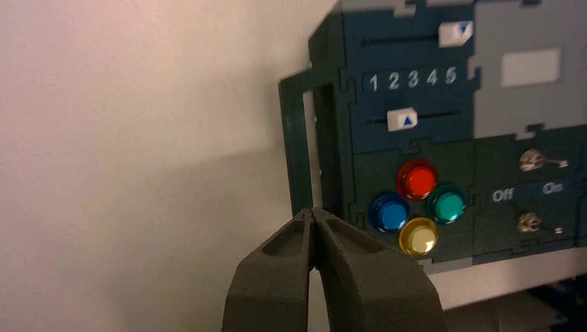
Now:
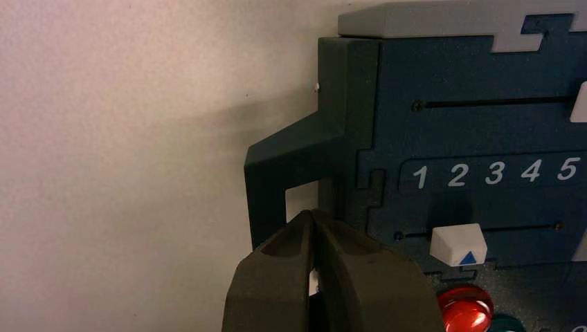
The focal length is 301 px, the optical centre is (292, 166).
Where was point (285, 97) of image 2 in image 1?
[297, 60]
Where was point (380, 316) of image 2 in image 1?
on the gripper
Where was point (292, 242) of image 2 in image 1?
on the gripper
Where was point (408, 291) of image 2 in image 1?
on the gripper
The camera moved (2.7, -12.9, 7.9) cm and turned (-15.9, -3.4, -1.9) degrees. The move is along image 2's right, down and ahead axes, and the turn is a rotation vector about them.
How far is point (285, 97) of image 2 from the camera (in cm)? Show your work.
Match in image 1: (297, 60)
Lens distortion: small
With the camera's turn undone = (297, 60) rotated by (15.9, 3.4, 1.9) degrees = (323, -47)
Parallax in y = -47 − 97 = -144 px
Pixels from centre = -47 − 166 = -213 px
Depth = (focal length × move down − pixels from centre × move ahead) / parallax = (301 × (-12.9) − (-213) × 7.9) / (-144) = (-3882.9 − (-1682.7)) / (-144) = -2200.2 / (-144) = 15.3 cm
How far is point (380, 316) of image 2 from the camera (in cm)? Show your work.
Match in image 1: it moves with the camera, so can't triangulate
Depth ≈ 6.9 cm
